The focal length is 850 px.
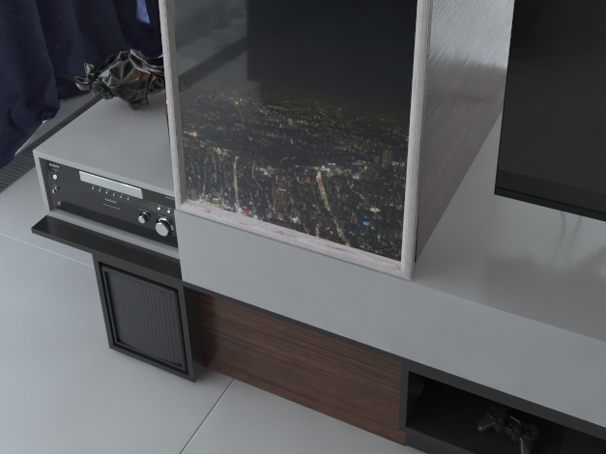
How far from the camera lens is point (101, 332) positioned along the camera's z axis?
219 cm

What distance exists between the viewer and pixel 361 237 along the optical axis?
1.58 m

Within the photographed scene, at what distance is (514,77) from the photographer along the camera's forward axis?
1469 millimetres

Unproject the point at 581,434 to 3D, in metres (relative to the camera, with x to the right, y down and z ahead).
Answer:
(0.51, 0.38, 1.70)

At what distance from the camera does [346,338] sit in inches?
67.9

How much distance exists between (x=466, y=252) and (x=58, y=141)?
38.1 inches

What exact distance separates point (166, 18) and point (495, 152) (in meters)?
0.80

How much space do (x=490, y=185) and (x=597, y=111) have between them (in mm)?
382

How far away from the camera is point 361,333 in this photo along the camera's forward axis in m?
1.70

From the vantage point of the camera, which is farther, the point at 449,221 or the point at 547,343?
the point at 449,221

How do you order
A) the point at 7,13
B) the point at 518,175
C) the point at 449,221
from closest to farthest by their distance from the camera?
the point at 518,175
the point at 449,221
the point at 7,13

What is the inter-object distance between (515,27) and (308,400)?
3.19 ft

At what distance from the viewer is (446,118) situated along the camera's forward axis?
1.56m

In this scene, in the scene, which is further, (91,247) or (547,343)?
(91,247)

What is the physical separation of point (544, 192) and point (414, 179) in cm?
28

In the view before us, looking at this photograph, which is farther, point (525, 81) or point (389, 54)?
point (525, 81)

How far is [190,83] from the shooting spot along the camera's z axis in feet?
5.13

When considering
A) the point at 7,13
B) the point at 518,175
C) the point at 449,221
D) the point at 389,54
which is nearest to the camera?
the point at 389,54

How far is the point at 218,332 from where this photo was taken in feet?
6.55

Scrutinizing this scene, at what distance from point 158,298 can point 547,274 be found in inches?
33.3

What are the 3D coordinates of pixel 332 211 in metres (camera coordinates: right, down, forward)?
(0.05, -0.03, 1.57)

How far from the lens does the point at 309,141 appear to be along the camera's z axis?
1.51m

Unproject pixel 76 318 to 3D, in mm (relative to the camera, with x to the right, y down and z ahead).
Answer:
(-585, 236, 2228)
